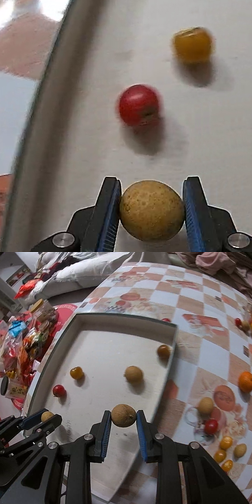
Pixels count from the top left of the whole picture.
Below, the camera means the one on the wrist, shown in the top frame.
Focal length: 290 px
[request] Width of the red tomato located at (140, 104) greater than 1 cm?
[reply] Yep.
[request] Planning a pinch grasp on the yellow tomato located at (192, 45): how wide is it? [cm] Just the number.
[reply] 2.1
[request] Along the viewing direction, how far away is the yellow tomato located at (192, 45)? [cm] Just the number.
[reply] 15.0
